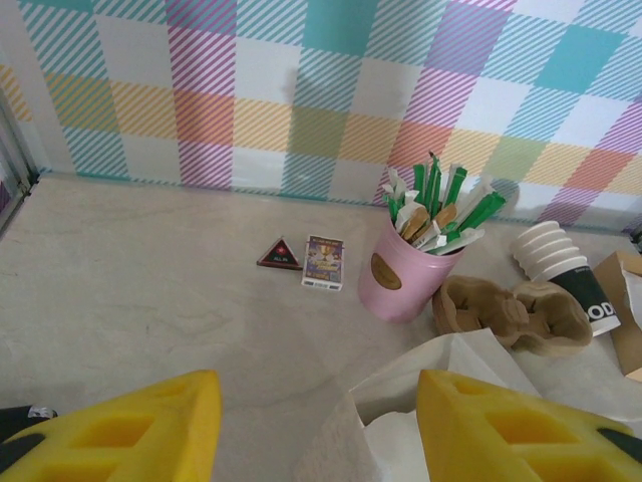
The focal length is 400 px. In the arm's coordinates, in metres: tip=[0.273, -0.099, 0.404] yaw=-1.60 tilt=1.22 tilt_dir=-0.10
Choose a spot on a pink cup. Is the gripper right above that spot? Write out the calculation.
Pink cup: at (399, 278)
Spot straight below the gripper: below the picture
Offset right in the picture ≈ 0.165 m
Offset up in the picture ≈ 0.272 m
Picture right, in the arm's axes = (cos(yaw), sin(yaw)) = (cos(-1.60), sin(-1.60)) = (-0.029, -1.000)
Picture up, in the arm's axes = (-sin(yaw), cos(yaw)) = (1.000, -0.029)
Move = offset right × picture right + offset up × picture up = 0.165 × (-0.029, -1.000) + 0.272 × (1.000, -0.029) = (0.267, -0.173) m
New position = tip + move = (0.273, -0.099) + (0.267, -0.173) = (0.540, -0.272) m
Length of the move = √(0.267² + (-0.173)²) = 0.318 m
Lined up (within 0.02 m)? 0.318 ≥ 0.02, so no
